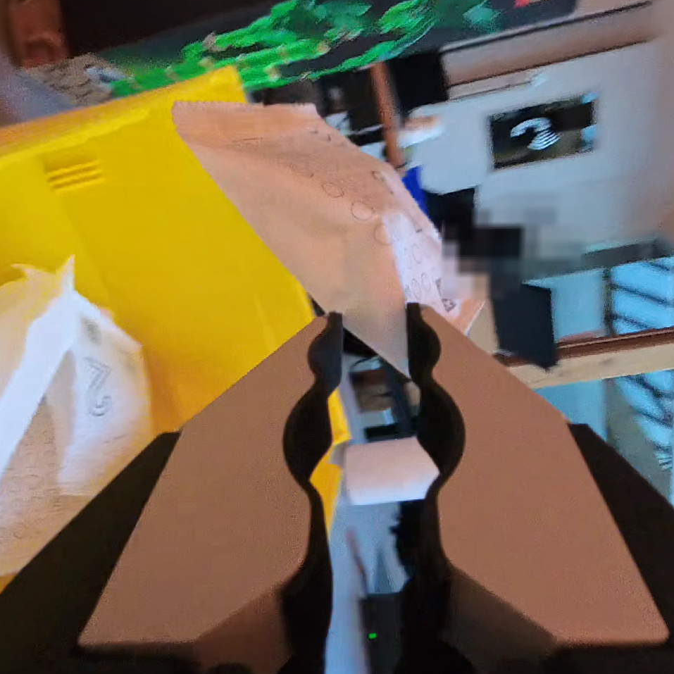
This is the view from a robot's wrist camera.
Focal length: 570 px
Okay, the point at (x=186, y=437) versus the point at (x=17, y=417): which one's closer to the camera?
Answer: point at (x=186, y=437)
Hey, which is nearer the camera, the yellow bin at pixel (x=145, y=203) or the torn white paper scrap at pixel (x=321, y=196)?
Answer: torn white paper scrap
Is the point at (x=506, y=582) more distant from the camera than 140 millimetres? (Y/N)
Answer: N
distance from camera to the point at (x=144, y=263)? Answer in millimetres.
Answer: 307
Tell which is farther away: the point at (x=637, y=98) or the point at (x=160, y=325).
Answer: point at (x=637, y=98)
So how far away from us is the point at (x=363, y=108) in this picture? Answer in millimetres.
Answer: 1702
